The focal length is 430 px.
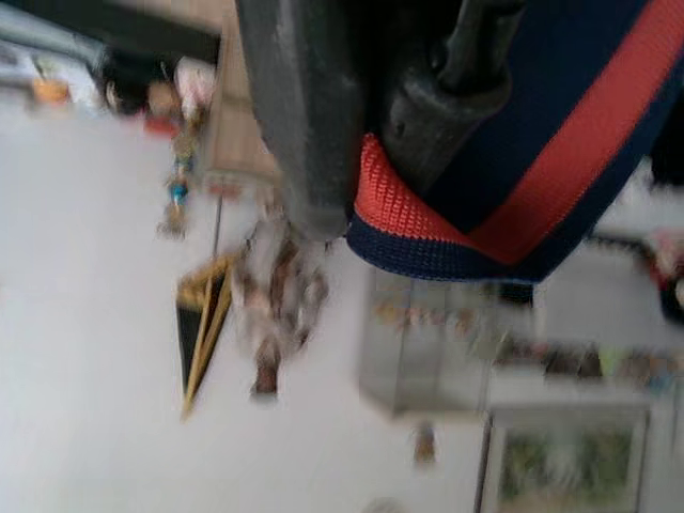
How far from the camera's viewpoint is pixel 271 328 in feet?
4.400

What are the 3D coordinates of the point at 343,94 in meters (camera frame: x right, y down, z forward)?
(0.000, -0.030, 0.076)

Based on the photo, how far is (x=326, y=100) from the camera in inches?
3.05

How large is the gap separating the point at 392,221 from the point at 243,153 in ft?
3.333

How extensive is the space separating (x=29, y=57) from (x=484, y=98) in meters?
1.419

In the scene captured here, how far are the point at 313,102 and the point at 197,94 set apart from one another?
4.060 ft

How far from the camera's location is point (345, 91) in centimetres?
7.6

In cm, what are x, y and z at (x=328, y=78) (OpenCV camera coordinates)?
(-0.2, -3.3, 7.5)

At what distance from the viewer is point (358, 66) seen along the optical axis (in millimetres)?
73

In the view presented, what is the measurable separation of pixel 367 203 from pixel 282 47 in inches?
1.35

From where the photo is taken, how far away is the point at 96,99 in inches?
50.72

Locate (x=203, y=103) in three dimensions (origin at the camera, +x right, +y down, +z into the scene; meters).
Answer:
(-0.391, -0.456, 1.202)

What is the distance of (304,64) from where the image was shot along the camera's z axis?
7.5cm

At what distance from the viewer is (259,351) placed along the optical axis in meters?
1.365

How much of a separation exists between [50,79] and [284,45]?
1.490 meters

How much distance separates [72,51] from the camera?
3.504 ft

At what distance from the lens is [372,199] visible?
0.215 feet
